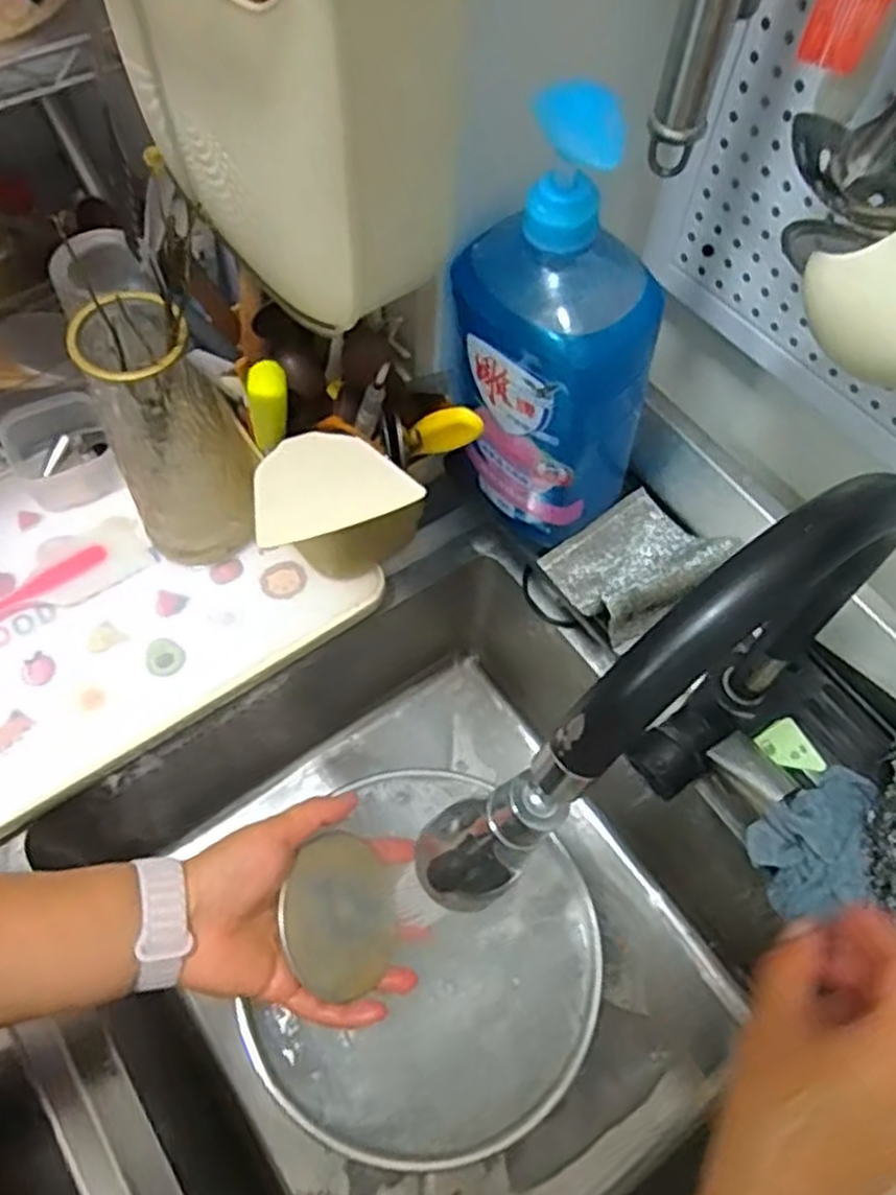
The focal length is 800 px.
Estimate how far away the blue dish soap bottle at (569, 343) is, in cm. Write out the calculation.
Opposite edges: (535, 98), (583, 528)
True size ≈ 25.1 cm
Apparent size = √((583 - 535)² + (528 - 98)²) = 433 px
Distance from the camera = focal length × true size / apparent size = 800 × 25.1 / 433 = 46.4 cm
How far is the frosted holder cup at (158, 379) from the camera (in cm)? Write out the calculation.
Opposite edges: (105, 233), (244, 549)
True size ≈ 23.3 cm
Apparent size = √((244 - 105)² + (549 - 233)²) = 345 px
Distance from the camera = focal length × true size / apparent size = 800 × 23.3 / 345 = 54.0 cm
